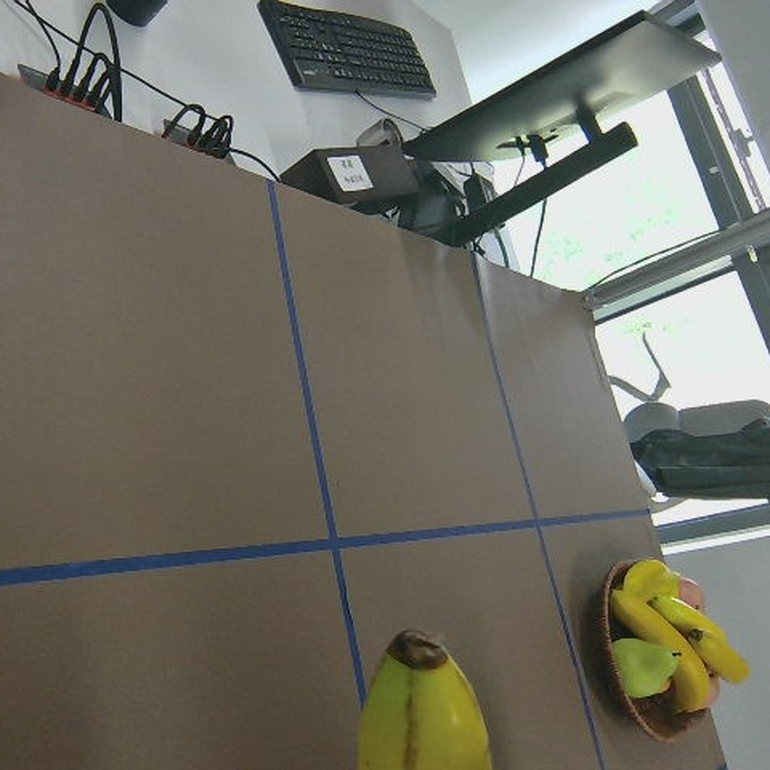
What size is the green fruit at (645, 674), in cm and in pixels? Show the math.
Actual size ≈ 6.5 cm
Edge pixels: (645, 642), (645, 697)
Apparent size = 697 - 642 = 55 px
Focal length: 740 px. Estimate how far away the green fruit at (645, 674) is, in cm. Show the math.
Depth = focal length × actual size / apparent size = 740 × 6.5 / 55 = 87.5 cm
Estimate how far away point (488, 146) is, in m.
1.06
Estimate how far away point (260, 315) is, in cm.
72.3
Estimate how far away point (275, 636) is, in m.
0.61
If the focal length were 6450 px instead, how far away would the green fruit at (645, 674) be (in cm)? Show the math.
Depth = focal length × actual size / apparent size = 6450 × 6.5 / 55 = 762.3 cm
